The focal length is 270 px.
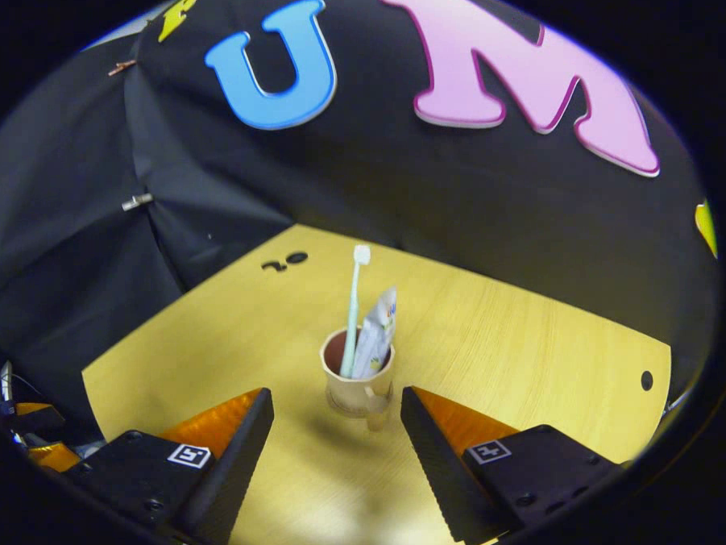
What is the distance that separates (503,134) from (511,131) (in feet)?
0.05

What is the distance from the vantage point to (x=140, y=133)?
0.51 m

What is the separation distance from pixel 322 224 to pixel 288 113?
359 millimetres

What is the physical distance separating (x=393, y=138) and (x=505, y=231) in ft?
0.84

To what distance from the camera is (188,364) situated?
35.2cm

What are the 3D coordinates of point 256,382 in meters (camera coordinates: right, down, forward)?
(-0.155, 0.188, 0.333)

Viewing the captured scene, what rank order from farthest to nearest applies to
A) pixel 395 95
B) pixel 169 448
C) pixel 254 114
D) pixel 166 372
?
pixel 254 114 → pixel 166 372 → pixel 395 95 → pixel 169 448

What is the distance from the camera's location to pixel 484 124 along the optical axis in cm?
27.2

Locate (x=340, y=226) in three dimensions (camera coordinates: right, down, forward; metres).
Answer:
(-0.056, -0.135, 0.653)

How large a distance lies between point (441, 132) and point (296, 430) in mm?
507

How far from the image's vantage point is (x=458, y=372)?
13.23 inches

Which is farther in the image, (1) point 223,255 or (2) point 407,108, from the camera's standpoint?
(1) point 223,255

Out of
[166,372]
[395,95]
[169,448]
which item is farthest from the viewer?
[166,372]

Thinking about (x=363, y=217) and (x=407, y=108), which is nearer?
(x=407, y=108)

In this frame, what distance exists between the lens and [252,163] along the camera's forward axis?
57.0 centimetres

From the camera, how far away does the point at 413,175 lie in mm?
408

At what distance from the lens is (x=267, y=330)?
0.43m

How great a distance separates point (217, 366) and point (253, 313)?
0.481ft

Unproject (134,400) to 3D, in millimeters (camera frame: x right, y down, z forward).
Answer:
(-398, 261, 266)

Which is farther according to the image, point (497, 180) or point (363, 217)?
point (363, 217)

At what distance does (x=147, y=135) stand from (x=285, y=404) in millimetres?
1000

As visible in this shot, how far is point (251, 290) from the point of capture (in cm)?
53.3

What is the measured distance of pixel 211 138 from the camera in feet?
1.78
